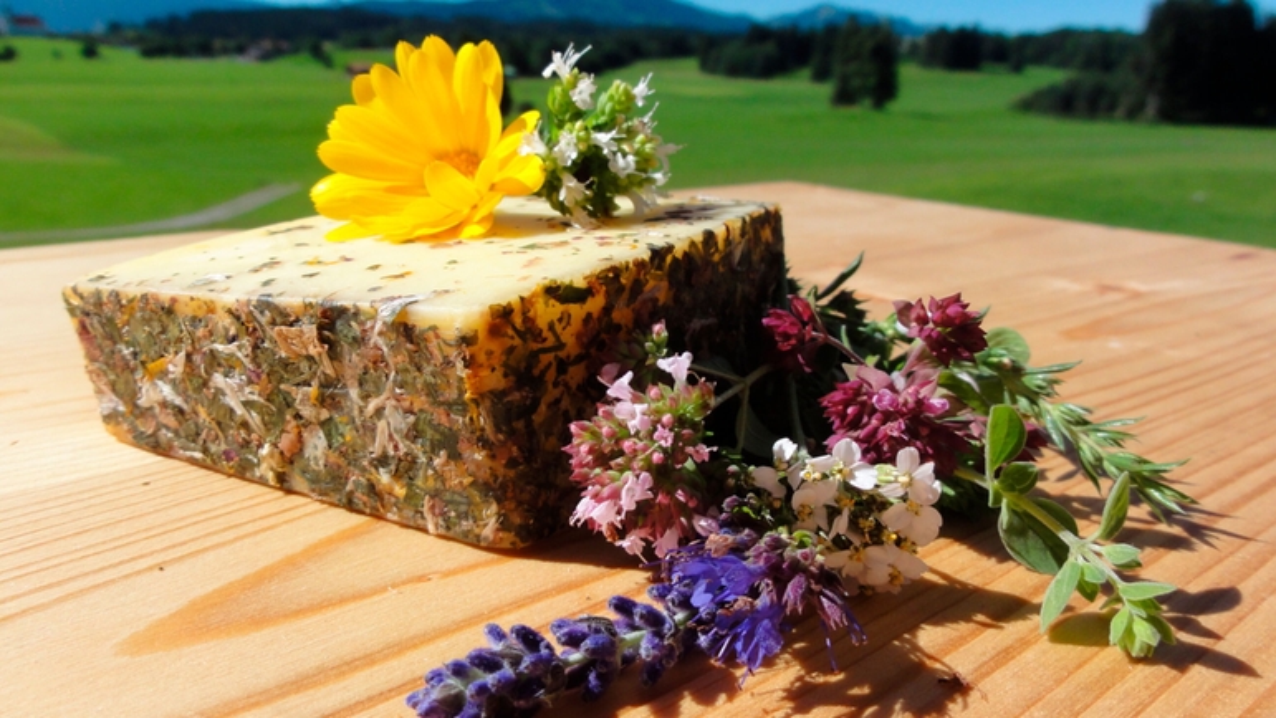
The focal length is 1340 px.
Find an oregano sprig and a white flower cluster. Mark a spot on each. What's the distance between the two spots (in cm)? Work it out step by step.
Oregano sprig: at (1064, 543), depth ≈ 23.2 cm
White flower cluster: at (858, 510), depth ≈ 23.0 cm
Difference in the image plane ≈ 3.7 cm
Depth difference = 23.2 - 23.0 = 0.2 cm
Straight-line distance = √(difference in the image plane² + depth difference²) = √(3.7² + 0.2²) = 3.7 cm
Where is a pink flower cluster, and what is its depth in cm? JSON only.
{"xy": [644, 460], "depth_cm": 22.5}
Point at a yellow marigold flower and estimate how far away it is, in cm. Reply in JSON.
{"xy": [424, 148], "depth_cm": 30.5}
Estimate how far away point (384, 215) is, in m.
0.30
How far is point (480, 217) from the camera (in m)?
0.29
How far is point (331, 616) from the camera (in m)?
0.24
